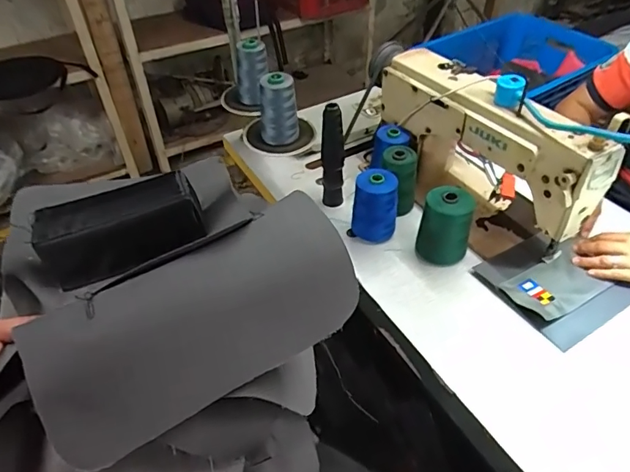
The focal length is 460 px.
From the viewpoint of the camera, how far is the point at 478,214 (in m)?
0.836

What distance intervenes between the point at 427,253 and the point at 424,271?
1.20 inches

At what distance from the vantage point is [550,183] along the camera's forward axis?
0.655 metres

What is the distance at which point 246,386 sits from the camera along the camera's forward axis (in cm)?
32.9

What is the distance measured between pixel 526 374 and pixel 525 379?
0.010 meters

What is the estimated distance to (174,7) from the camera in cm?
232.5

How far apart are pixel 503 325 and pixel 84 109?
1933 mm

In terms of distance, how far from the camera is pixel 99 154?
6.670 feet

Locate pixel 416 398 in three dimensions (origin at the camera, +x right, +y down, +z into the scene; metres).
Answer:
(0.150, 0.239, 0.686)

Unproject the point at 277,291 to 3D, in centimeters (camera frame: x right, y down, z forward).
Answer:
(-2.7, 4.0, 33.5)

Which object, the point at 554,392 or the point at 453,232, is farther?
the point at 453,232

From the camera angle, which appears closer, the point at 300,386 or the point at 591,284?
the point at 300,386

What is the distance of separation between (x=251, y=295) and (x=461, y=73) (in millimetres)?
629

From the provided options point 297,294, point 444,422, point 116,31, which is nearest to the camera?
point 297,294

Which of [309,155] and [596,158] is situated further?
[309,155]

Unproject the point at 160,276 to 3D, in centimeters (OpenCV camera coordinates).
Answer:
(-10.7, 2.8, 32.4)

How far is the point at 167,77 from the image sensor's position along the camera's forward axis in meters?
2.223

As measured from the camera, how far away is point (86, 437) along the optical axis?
280 mm

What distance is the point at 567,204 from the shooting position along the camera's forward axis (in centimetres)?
62.7

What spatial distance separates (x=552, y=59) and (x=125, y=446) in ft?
5.119

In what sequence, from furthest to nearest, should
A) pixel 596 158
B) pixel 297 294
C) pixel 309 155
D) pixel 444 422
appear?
pixel 309 155, pixel 444 422, pixel 596 158, pixel 297 294

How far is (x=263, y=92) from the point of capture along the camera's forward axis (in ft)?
2.308

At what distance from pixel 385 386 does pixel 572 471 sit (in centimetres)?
26.1
